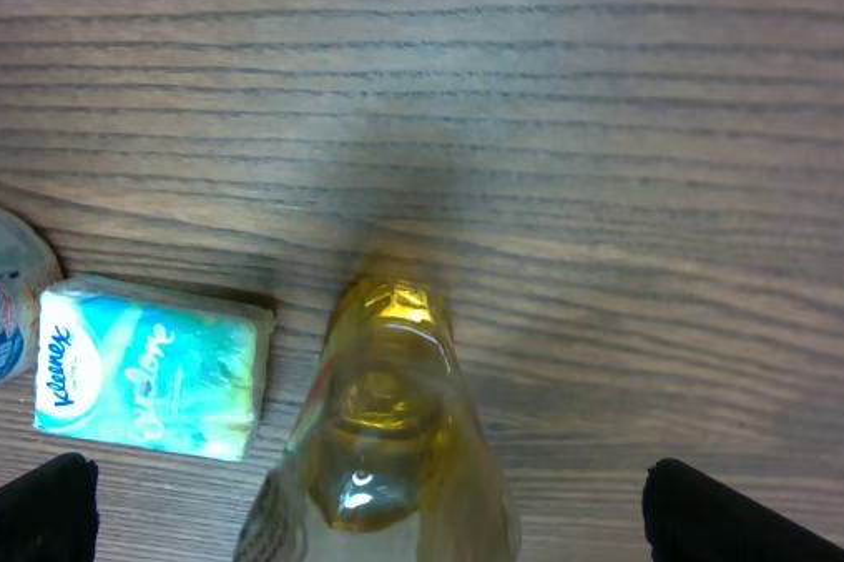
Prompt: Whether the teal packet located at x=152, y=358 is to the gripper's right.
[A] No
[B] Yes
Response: [A] No

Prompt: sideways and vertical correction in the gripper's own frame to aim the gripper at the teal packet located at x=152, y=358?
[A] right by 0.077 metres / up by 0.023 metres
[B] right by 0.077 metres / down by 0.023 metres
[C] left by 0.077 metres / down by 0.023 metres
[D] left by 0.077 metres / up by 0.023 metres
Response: [C] left by 0.077 metres / down by 0.023 metres

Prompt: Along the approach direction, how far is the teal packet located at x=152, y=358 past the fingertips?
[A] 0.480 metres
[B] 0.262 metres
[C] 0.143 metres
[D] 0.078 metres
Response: [D] 0.078 metres

